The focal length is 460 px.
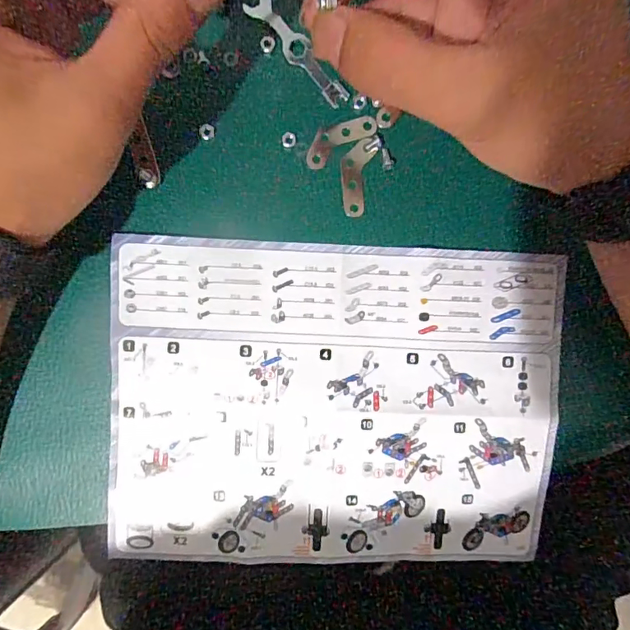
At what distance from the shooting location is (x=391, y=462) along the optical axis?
0.237 meters

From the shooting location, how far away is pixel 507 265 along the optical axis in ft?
0.756

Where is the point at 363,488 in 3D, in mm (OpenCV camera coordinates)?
(25, 89, 238)

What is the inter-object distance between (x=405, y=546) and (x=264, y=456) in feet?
0.298

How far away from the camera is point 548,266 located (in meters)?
0.232

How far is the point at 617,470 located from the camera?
0.828 feet

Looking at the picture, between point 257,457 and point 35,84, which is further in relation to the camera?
point 257,457

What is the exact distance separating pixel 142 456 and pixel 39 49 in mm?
179

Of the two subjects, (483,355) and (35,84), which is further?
(483,355)

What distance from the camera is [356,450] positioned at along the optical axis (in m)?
0.235

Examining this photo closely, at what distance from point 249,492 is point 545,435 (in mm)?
154

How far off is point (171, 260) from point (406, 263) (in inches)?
4.60

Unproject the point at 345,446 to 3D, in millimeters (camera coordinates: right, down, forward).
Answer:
(15, 66, 234)

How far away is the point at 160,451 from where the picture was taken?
236 mm

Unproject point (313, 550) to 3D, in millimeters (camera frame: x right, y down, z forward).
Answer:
(-1, 123, 242)

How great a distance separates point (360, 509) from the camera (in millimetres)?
240

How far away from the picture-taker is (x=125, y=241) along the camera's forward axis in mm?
227

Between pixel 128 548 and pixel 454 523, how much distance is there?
0.560 ft

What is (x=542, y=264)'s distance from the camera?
0.760ft

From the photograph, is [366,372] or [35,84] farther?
[366,372]

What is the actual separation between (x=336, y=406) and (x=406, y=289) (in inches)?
2.68
